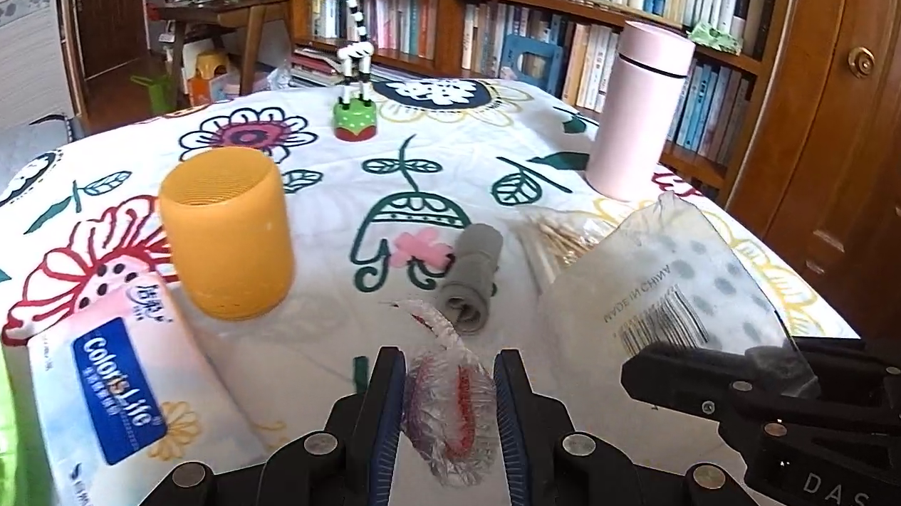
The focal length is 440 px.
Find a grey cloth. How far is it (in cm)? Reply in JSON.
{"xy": [466, 289], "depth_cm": 23.1}
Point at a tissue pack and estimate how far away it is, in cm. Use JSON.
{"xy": [130, 401], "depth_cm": 12.9}
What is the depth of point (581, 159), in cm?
44.0
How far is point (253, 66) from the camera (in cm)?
151.1
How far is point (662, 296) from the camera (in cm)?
14.9
